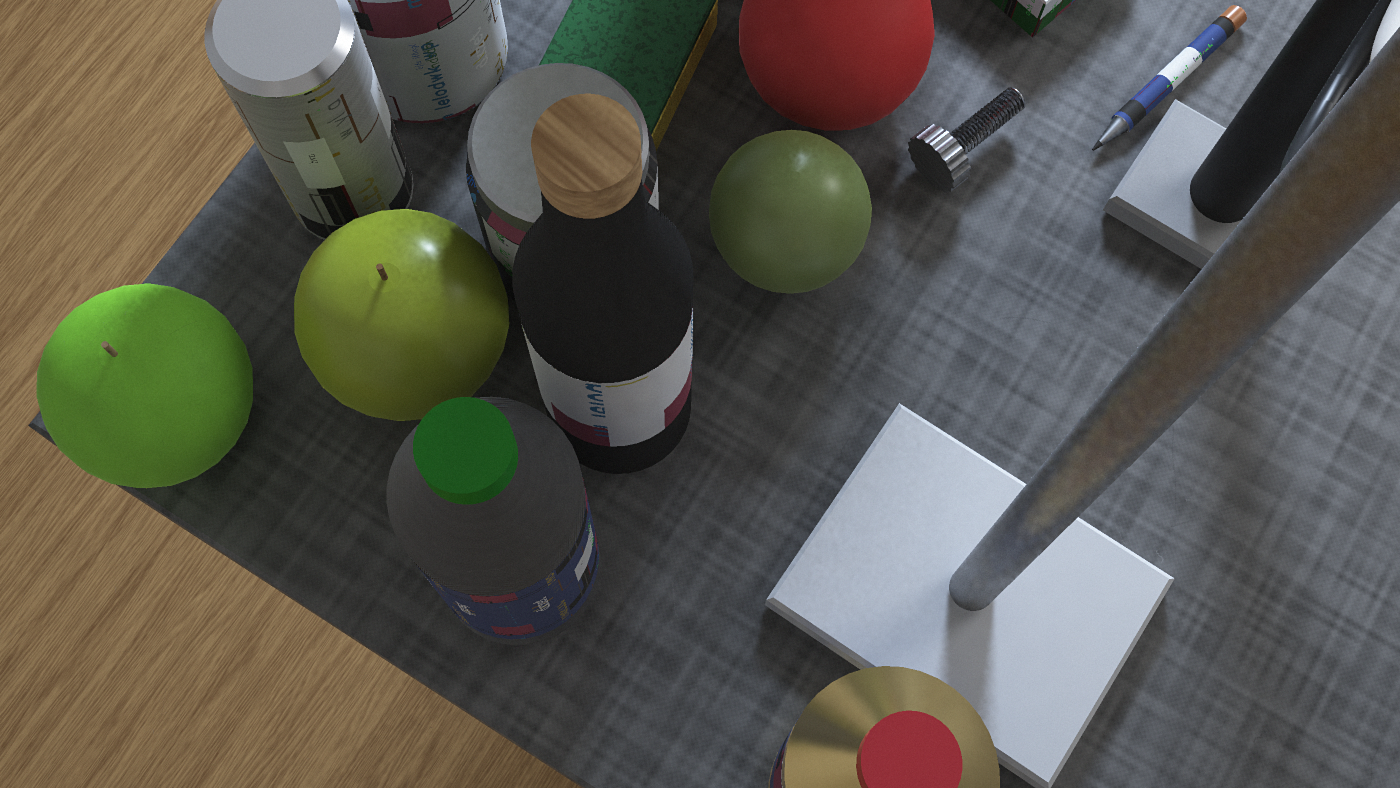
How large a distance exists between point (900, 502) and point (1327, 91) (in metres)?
0.26

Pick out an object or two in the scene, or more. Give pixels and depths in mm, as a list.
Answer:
- bottle (497,517): 475 mm
- can (311,106): 546 mm

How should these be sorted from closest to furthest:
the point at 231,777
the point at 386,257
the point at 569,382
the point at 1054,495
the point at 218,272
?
the point at 1054,495
the point at 569,382
the point at 386,257
the point at 218,272
the point at 231,777

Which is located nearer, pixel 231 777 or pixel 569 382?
pixel 569 382

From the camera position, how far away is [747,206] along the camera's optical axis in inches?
23.70

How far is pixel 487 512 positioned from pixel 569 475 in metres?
0.04

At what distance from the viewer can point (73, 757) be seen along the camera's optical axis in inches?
52.80

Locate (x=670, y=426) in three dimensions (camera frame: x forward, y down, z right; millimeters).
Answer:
(597, 13, -12)

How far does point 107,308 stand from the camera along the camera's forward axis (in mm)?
575

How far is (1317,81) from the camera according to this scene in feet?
1.78

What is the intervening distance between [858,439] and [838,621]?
0.08 m

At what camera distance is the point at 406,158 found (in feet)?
2.14

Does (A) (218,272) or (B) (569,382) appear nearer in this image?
(B) (569,382)

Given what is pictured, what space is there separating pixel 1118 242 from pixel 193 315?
384 mm

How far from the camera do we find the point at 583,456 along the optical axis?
0.61m

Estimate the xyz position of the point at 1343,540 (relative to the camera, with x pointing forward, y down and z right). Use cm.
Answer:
(62.3, 6.0, 26.2)

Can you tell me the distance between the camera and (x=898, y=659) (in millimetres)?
590

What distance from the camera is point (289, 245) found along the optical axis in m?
0.66
